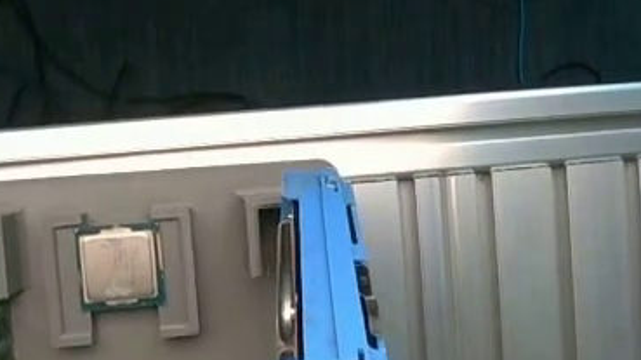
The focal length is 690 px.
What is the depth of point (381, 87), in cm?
118.8
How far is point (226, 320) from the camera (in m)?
0.321
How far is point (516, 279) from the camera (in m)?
0.348
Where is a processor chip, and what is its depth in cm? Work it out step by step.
Pixel: (118, 256)
Opposite edges: (117, 227), (124, 308)
Apparent size = √((124 − 117)² + (308 − 227)²) = 81 px
Real size ≈ 3.7 cm
Depth = focal length × real size ÷ apparent size = 690 × 3.7 ÷ 81 = 31.5 cm
